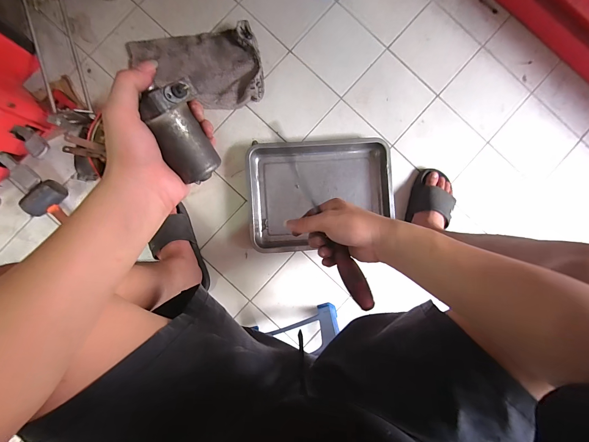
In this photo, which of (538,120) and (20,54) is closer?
(20,54)

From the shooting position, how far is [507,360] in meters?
0.284

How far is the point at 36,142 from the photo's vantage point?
0.658m

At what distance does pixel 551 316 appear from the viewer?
0.755 ft

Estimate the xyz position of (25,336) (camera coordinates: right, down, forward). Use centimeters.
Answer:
(-20.2, 8.6, 20.3)

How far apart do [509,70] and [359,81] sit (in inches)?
17.58

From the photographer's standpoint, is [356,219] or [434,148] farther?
[434,148]

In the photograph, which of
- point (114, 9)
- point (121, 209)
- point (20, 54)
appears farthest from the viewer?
point (114, 9)

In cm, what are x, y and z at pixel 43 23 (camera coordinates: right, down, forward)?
(-70.6, -55.3, 76.0)

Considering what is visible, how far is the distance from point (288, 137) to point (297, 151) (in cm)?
4.9

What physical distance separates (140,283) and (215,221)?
0.345 meters

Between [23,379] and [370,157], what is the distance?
758 mm

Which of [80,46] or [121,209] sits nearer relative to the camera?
[121,209]

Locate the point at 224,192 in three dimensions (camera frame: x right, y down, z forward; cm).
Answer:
(-19.5, -7.8, 75.2)

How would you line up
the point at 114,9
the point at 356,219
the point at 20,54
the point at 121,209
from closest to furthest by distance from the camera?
the point at 121,209 < the point at 356,219 < the point at 20,54 < the point at 114,9

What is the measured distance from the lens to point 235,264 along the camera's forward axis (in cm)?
75.6

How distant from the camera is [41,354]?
215 millimetres

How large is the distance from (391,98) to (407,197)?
0.960 feet

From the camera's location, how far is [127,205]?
23.5 cm

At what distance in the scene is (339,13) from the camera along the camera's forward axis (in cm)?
77.4

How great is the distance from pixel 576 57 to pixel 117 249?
1386mm

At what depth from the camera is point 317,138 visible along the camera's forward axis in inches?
30.31

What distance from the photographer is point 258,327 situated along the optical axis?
2.453 ft
